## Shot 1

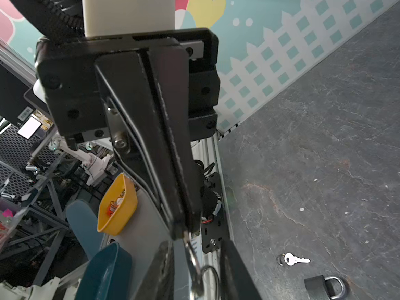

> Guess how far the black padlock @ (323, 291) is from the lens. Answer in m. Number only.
0.338
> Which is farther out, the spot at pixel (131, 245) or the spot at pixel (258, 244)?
spot at pixel (131, 245)
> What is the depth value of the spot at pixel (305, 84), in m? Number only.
0.616
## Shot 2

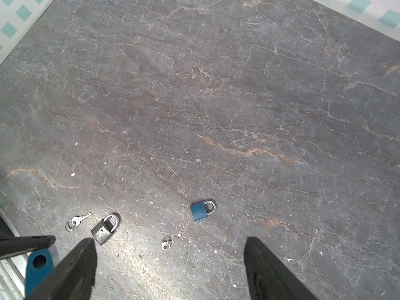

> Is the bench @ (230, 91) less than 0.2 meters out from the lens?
No
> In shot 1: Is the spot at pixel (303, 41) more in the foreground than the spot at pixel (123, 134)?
No
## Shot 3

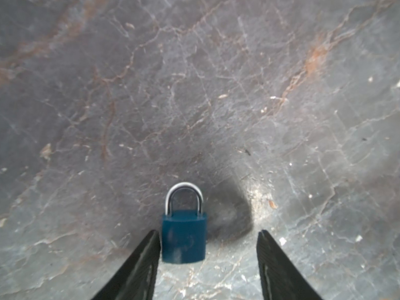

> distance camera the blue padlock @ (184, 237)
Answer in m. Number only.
0.093
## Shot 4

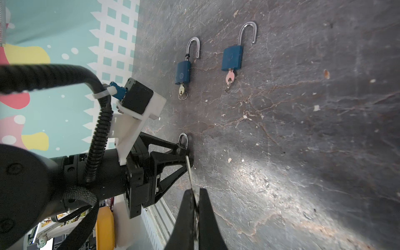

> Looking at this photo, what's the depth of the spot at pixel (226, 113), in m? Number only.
0.185
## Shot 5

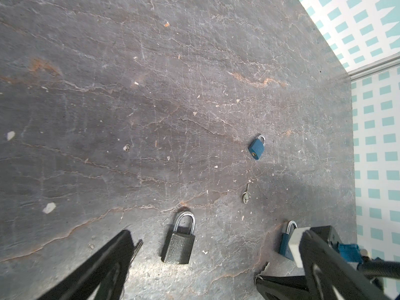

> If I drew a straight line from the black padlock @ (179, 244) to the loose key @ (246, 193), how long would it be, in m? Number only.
0.125
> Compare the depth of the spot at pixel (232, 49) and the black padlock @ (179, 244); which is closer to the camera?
black padlock @ (179, 244)
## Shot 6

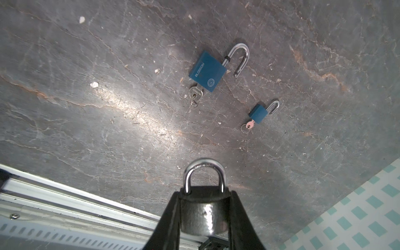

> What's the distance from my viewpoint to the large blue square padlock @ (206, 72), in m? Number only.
0.175
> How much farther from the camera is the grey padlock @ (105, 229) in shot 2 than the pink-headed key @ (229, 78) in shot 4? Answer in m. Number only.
0.170
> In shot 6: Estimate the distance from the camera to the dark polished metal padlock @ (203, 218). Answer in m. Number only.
0.082
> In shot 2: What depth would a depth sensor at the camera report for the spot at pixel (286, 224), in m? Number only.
0.357
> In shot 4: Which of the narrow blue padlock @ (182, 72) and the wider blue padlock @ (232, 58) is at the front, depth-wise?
wider blue padlock
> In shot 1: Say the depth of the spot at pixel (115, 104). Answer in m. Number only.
0.100
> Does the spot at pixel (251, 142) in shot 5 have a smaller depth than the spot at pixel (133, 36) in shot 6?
No
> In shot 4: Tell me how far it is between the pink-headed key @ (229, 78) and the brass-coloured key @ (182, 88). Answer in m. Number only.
0.108
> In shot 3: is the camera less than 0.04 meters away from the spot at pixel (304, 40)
No
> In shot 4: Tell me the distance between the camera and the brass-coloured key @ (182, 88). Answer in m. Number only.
0.261
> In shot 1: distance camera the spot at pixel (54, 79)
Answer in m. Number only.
0.105
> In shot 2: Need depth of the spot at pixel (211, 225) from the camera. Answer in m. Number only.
0.358
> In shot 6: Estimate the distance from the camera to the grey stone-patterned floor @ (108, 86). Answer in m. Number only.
0.167
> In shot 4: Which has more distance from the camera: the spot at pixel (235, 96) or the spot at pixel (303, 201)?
spot at pixel (235, 96)
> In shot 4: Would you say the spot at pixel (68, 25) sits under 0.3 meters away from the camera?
No
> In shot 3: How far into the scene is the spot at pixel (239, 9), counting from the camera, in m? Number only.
0.084
